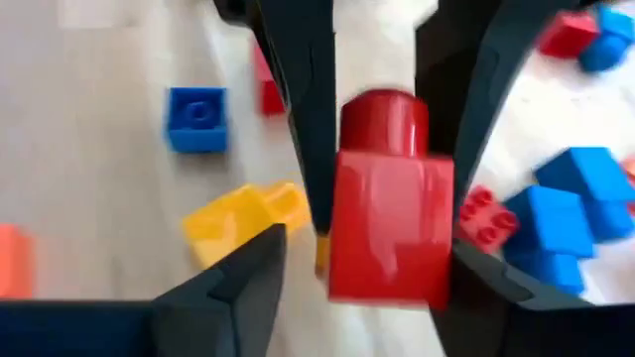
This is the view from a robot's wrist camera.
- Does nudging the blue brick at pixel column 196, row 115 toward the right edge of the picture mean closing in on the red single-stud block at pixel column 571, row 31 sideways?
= yes
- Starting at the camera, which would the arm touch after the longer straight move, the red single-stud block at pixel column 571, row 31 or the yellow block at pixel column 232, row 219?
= the red single-stud block
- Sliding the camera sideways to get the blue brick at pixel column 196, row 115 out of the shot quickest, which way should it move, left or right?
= right
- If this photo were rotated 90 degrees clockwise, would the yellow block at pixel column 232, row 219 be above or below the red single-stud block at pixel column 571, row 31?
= above
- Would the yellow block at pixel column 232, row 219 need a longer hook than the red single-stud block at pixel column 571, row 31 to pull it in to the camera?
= no
